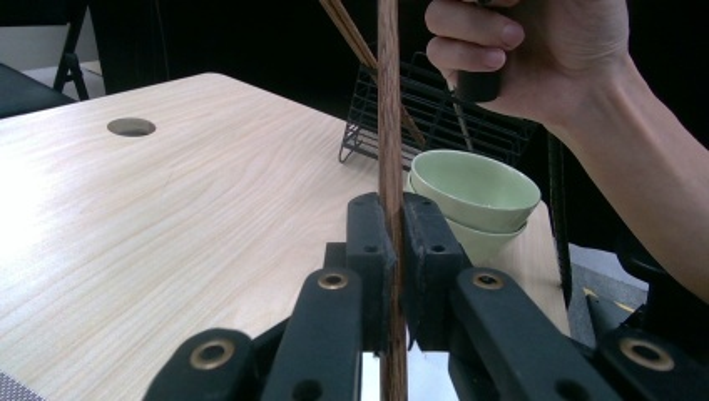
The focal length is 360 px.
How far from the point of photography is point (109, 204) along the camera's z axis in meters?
0.315

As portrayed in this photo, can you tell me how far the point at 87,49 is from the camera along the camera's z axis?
1428 mm

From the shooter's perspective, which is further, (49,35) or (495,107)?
(49,35)

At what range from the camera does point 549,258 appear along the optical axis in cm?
42.3

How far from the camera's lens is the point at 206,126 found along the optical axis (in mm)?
474

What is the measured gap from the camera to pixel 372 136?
55.7 cm

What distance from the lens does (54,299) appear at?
233 millimetres

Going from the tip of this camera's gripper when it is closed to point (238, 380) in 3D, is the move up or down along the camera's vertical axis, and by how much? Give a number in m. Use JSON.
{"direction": "down", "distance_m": 0.018}

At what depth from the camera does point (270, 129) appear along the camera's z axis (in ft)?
1.676

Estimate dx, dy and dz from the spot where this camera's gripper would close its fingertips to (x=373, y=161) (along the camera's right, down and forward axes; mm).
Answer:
(16, -62, 398)

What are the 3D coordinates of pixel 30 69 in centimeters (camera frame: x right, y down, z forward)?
(-118.5, -47.8, 131.5)

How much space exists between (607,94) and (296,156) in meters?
0.344

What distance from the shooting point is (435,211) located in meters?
0.097

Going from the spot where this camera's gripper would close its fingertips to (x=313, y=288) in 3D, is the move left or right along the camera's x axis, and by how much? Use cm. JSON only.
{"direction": "left", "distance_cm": 1.8}

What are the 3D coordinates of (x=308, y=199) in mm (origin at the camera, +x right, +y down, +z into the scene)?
(-51, -1, 397)

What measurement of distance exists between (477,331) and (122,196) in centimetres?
35.4

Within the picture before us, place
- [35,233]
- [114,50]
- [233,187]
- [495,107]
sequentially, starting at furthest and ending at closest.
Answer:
[114,50] → [233,187] → [35,233] → [495,107]

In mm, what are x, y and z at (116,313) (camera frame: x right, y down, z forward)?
(-157, 75, 237)

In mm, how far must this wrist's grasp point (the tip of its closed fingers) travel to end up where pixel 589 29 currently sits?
157

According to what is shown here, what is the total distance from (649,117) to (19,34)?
178.1cm

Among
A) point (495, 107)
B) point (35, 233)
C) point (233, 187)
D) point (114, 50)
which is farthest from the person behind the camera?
point (114, 50)

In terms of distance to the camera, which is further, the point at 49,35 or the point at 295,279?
the point at 49,35

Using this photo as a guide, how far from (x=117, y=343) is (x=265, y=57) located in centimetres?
118.5

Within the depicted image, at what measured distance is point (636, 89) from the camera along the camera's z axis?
0.674ft

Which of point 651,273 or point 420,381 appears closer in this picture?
point 420,381

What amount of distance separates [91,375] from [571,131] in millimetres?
317

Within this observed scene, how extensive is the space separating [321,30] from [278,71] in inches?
8.81
